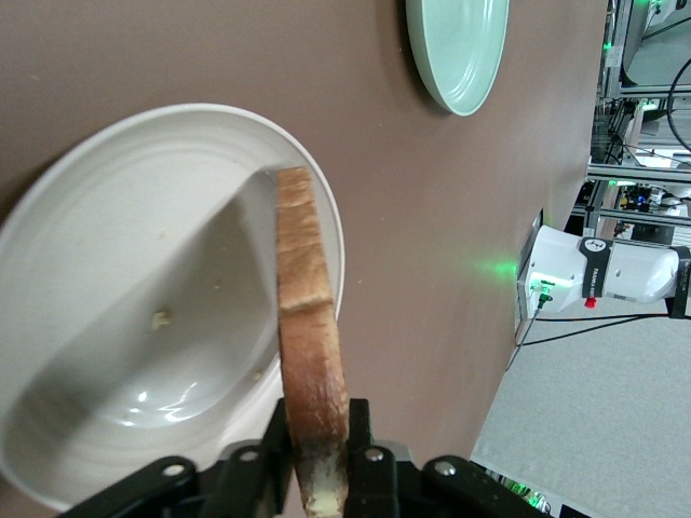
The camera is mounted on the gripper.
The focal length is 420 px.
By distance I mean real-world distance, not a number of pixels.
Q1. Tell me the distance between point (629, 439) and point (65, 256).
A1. 1.246 m

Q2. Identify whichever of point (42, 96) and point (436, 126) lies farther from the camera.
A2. Point (436, 126)

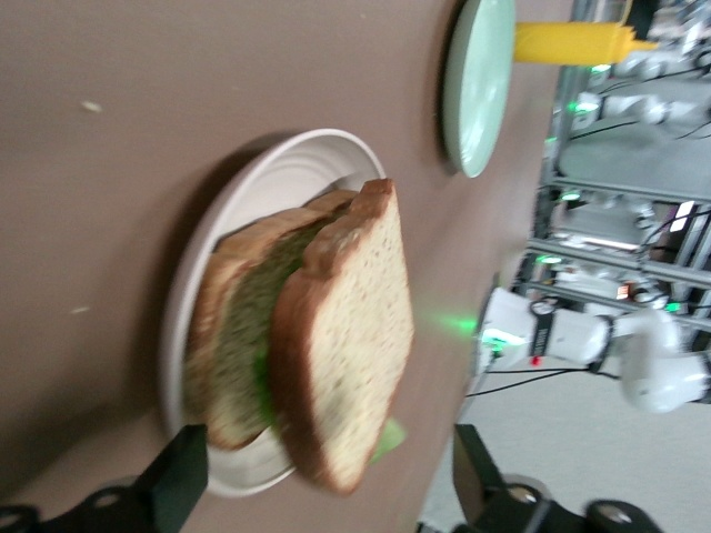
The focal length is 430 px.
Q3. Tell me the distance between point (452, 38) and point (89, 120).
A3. 0.368 m

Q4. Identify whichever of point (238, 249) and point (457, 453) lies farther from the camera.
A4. Point (238, 249)

